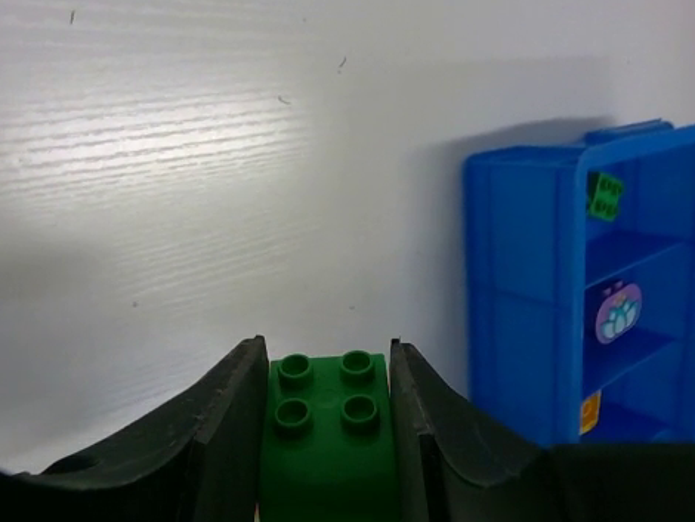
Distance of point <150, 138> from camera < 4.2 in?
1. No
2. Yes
1
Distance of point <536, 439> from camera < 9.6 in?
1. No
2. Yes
1
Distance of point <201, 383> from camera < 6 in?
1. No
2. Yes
2
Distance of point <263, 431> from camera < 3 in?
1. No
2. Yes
1
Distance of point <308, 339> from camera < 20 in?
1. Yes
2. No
1
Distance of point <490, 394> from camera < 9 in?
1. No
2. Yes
1
